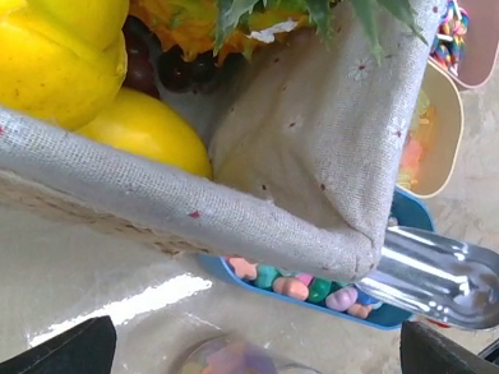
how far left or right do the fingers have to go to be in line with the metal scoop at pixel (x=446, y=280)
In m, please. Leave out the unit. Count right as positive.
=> 0.12
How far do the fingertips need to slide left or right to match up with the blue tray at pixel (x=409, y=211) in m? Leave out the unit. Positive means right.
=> 0.11
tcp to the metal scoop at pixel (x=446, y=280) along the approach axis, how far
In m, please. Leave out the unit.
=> 0.12
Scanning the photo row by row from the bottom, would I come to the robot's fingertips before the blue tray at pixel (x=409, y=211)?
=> yes
